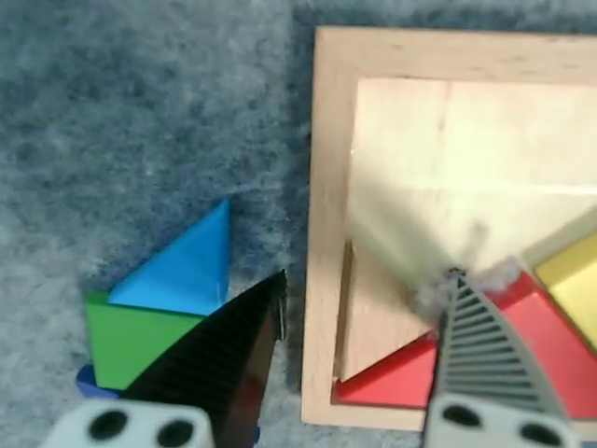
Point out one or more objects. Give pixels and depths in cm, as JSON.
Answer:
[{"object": "blue triangle", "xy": [187, 271], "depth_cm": 11.4}, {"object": "tray", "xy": [326, 187], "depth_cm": 10.0}, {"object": "red triangle", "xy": [410, 374], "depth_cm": 12.8}]

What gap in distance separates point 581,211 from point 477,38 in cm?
5.4

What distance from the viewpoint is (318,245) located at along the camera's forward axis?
10.7cm

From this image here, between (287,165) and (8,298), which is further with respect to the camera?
(8,298)

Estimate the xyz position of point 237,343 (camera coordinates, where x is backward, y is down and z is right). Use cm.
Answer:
(-9.9, 2.8, -1.4)

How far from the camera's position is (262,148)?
0.105 m

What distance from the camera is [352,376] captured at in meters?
0.134

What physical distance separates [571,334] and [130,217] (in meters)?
0.123

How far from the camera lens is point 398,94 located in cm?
9.5

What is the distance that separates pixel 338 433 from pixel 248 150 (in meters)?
0.108

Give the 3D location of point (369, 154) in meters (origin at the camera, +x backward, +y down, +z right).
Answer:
(-0.102, -0.017, 0.017)

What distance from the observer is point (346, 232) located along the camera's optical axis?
11.2 cm

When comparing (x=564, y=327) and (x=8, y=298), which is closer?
(x=564, y=327)

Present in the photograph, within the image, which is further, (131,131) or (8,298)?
(8,298)

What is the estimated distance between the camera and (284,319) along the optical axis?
12.2cm

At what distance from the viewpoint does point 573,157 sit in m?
0.100

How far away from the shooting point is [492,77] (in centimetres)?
8.7

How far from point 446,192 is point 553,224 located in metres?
0.029
